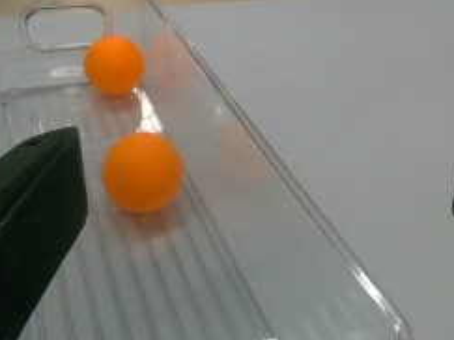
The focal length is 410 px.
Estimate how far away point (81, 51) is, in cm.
29.1
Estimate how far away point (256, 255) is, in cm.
20.4
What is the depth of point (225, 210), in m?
0.224
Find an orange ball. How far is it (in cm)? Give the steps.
Location: (144, 165)
Edge pixels: (101, 172), (182, 172)
Apparent span = 182 − 101 = 81 px
True span ≈ 3.9 cm
Depth = focal length × true span / apparent span = 410 × 3.9 / 81 = 19.7 cm
